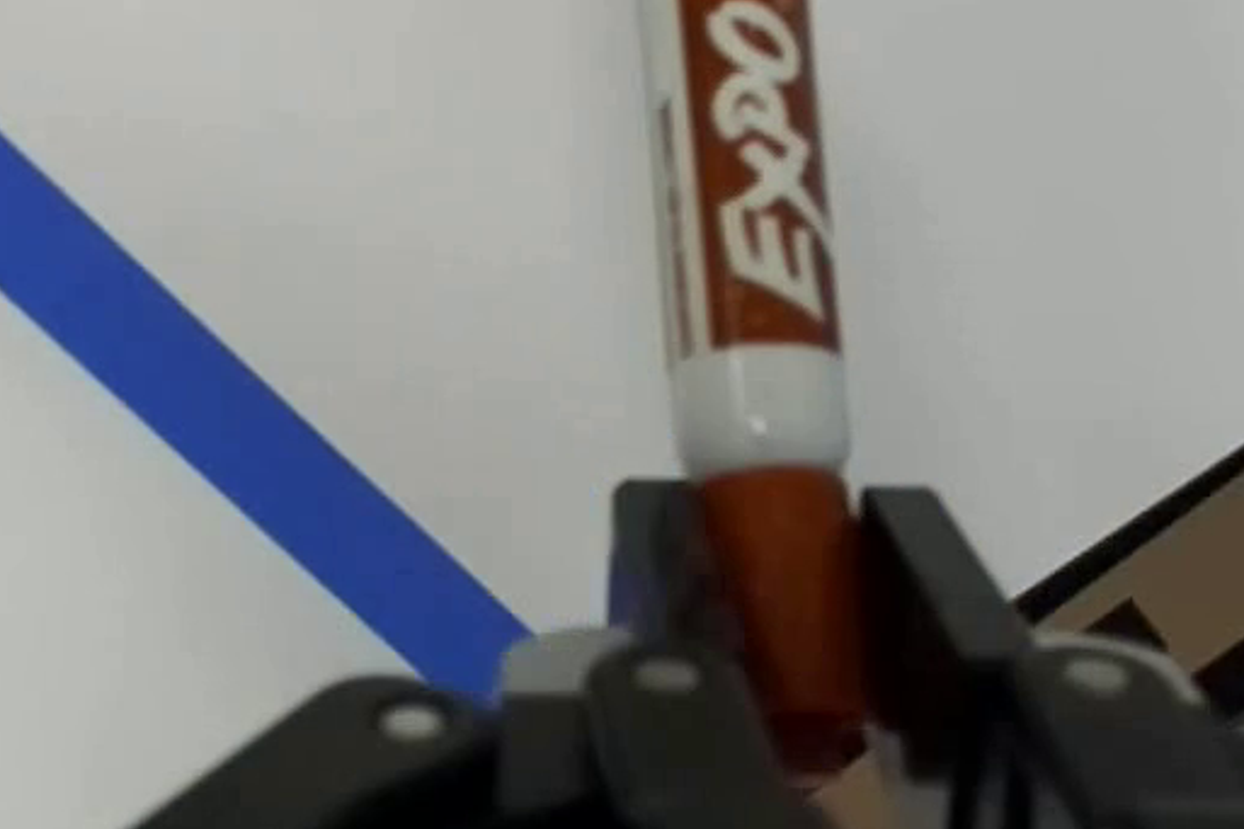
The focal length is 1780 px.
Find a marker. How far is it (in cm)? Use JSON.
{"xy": [752, 318], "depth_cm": 16.3}
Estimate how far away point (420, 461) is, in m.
0.331
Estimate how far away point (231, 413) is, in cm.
33.0
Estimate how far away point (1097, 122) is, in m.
0.293
